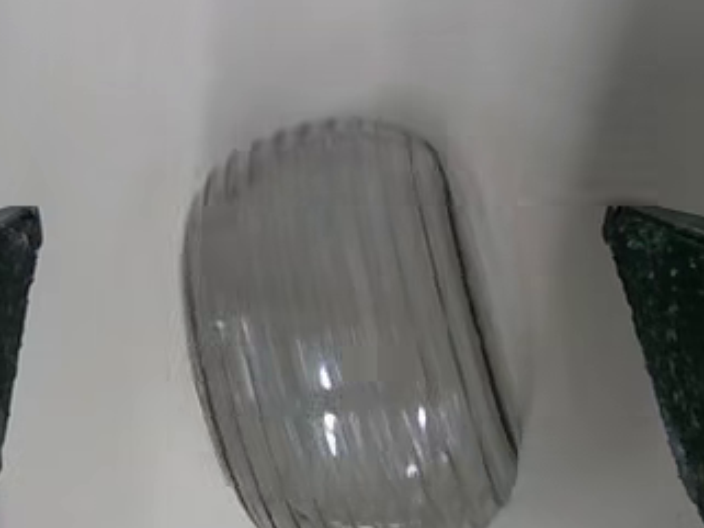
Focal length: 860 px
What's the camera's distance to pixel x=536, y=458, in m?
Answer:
Roughly 0.12 meters
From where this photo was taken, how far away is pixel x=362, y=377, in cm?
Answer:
Roughly 11 centimeters
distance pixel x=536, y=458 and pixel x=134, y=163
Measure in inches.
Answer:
Roughly 3 inches
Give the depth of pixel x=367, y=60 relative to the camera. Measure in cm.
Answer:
Roughly 13 centimeters
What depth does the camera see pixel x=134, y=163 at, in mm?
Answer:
Roughly 145 millimeters
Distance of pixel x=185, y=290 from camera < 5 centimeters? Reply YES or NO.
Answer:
NO
